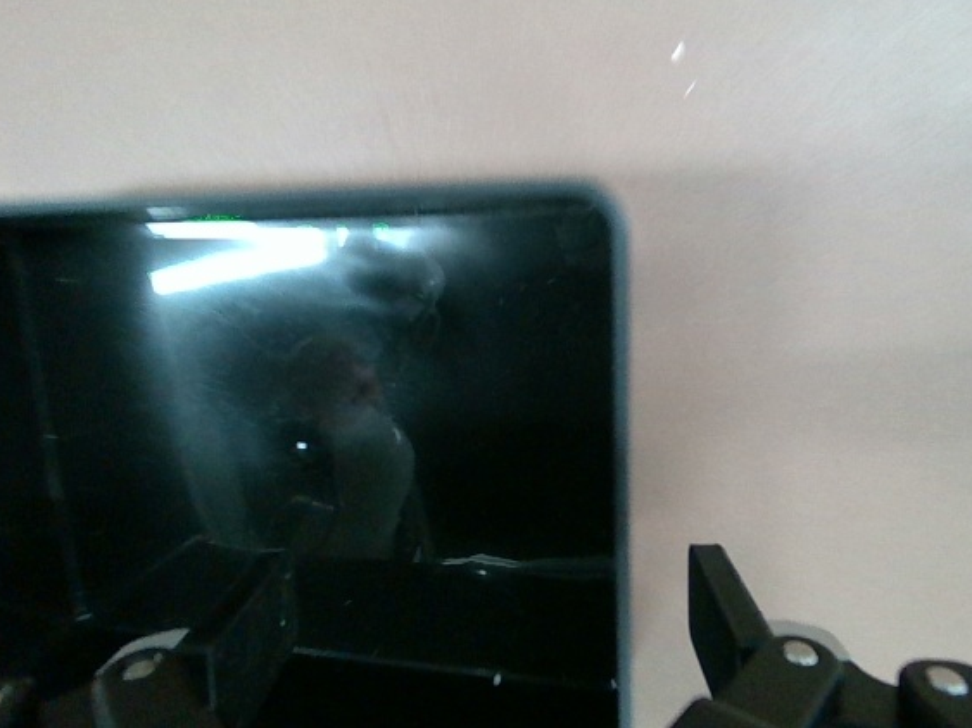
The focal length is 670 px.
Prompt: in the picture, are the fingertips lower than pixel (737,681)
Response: No.

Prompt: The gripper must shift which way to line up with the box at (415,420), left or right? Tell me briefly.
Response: Hmm, left.

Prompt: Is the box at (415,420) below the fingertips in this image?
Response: No.

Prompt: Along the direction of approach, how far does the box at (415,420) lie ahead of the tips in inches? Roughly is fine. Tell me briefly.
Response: About 5 inches along the axis.

